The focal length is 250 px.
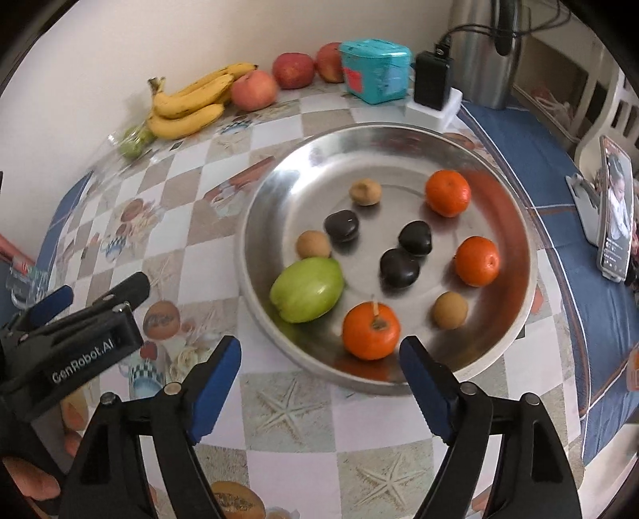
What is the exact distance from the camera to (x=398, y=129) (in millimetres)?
199

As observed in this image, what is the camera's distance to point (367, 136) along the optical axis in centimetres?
20.9

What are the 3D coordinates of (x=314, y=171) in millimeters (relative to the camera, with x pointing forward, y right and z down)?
(217, -4, -97)

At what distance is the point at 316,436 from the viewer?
141 mm

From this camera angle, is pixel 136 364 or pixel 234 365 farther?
pixel 136 364

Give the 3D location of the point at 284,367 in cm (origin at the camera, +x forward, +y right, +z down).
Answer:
(16.5, -2.4, 6.6)

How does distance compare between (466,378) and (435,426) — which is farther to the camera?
(466,378)

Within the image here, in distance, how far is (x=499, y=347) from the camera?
0.11 metres

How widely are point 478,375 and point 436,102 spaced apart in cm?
27.5

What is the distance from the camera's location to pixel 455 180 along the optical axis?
0.532ft

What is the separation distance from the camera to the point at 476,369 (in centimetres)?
11.2

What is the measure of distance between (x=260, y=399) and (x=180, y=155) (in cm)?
34.5

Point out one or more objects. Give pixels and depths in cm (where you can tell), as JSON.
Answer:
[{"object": "green fruit", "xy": [308, 288], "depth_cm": 14.7}, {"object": "round metal tray", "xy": [515, 224], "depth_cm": 14.8}, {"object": "teal plastic box", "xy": [376, 70], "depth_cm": 22.0}, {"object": "steel kettle", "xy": [483, 52]}]

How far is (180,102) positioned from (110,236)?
24.0 cm

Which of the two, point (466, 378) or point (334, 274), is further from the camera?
point (334, 274)

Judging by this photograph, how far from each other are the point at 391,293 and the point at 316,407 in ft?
0.32

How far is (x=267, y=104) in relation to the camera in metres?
0.30

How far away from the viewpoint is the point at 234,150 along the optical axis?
0.27 m
